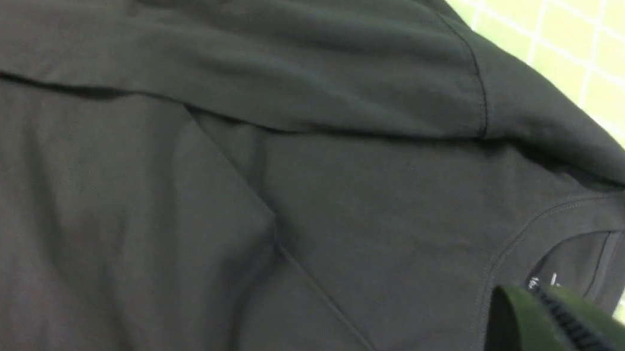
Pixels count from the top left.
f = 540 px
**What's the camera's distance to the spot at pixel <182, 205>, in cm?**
About 29.9 cm.

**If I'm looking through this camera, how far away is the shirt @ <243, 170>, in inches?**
Roughly 12.4 in from the viewpoint.

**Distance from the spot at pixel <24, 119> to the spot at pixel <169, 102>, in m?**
0.073 m

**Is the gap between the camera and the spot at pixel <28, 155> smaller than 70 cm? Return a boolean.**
True

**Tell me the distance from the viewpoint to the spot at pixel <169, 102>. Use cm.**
Its depth is about 31.4 cm.

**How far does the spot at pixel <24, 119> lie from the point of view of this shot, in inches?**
Close to 11.4 in.

